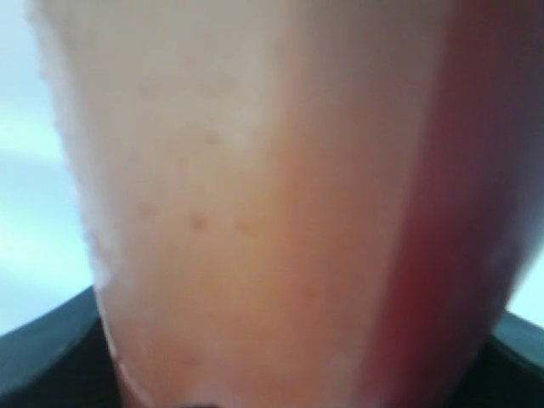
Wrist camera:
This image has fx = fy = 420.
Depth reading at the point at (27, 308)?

I'd estimate 0.441 m.

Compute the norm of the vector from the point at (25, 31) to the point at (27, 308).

roughly 0.294 m

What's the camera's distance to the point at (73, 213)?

That's 0.443 m.

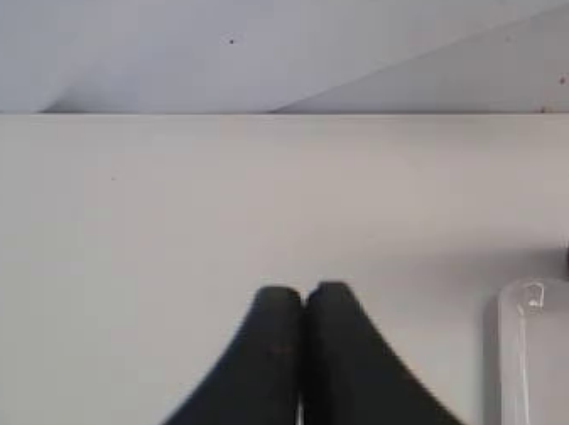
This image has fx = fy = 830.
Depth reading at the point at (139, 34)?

I'd estimate 0.679 m.

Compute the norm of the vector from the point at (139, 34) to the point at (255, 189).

roughly 0.178 m

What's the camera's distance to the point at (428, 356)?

That's 0.450 m.

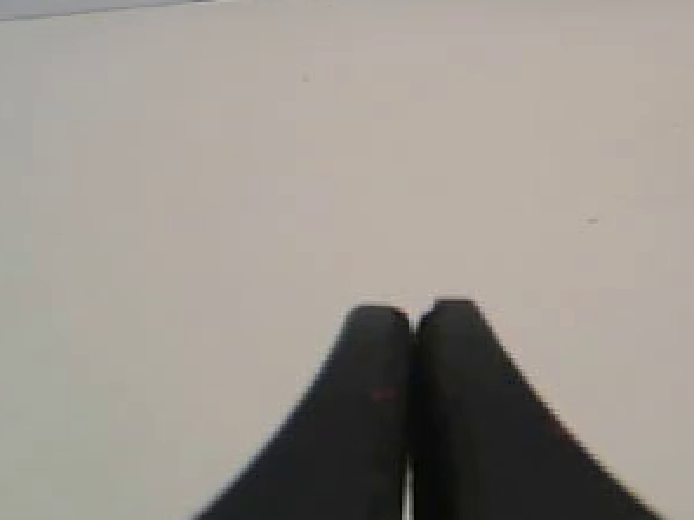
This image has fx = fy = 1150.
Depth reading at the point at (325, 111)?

I'd estimate 0.583 m.

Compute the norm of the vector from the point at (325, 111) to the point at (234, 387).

roughly 0.200 m

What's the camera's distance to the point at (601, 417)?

That's 0.387 m.

